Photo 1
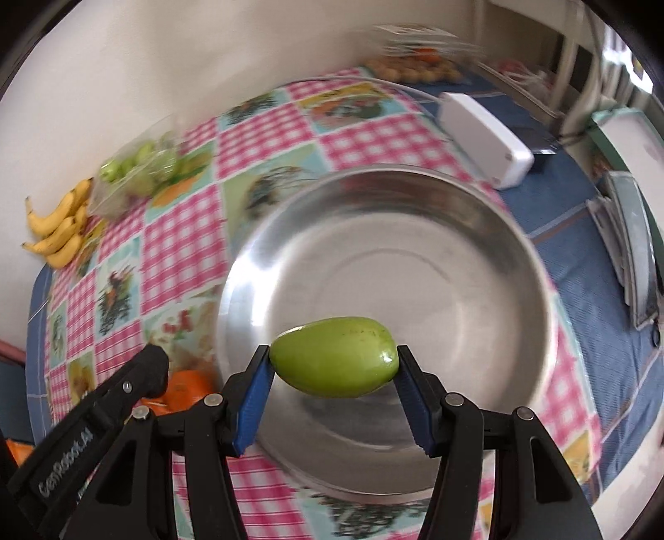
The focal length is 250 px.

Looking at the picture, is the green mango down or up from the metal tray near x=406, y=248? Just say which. down
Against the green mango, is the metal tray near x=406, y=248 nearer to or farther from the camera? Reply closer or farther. farther
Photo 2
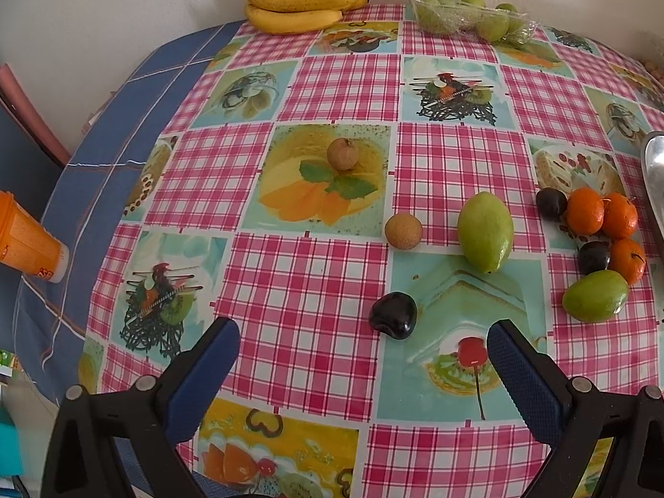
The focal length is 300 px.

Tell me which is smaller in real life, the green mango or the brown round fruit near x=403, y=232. brown round fruit
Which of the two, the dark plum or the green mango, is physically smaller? dark plum
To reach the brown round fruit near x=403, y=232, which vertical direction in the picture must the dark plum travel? up
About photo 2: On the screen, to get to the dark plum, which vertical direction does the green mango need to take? down
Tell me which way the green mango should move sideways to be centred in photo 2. left
